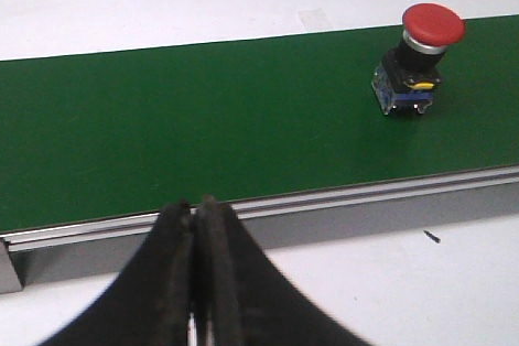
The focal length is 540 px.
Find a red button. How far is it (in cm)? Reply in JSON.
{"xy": [432, 24], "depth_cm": 33.6}
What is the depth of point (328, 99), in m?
0.393
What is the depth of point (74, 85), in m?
0.394
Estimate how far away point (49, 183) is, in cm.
33.6
